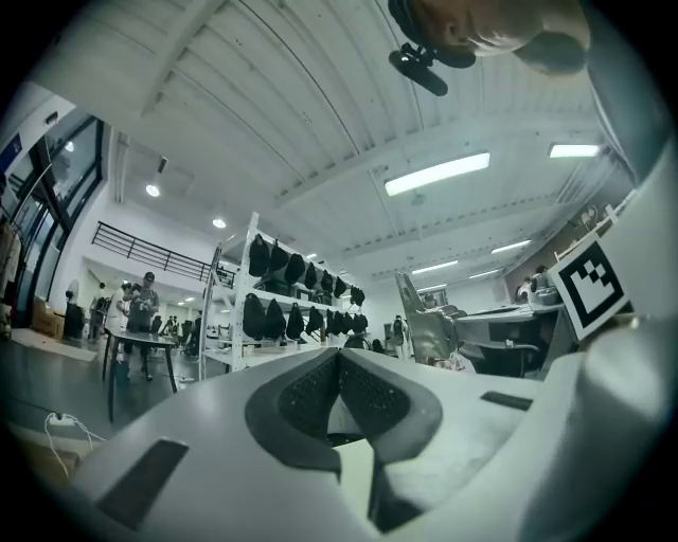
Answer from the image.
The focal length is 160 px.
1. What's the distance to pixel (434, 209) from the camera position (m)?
2.49 meters
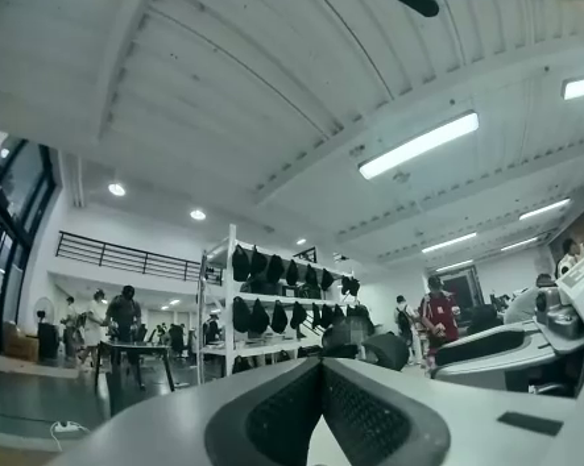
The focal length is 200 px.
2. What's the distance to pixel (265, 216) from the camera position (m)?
3.00 meters
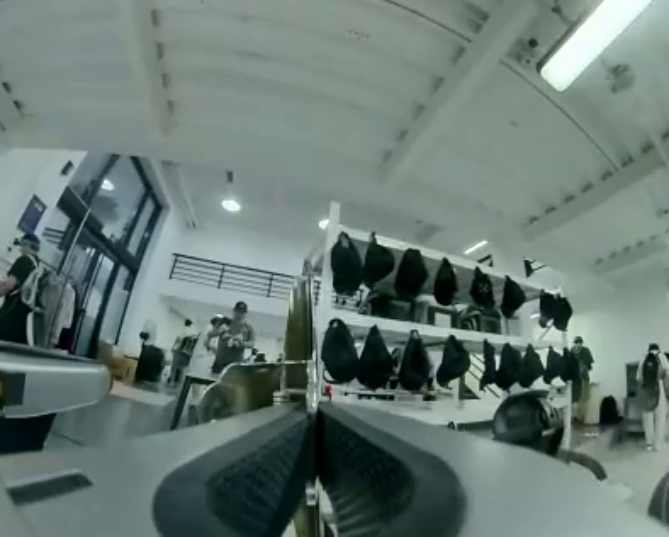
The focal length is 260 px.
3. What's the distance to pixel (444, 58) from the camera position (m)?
1.31 meters
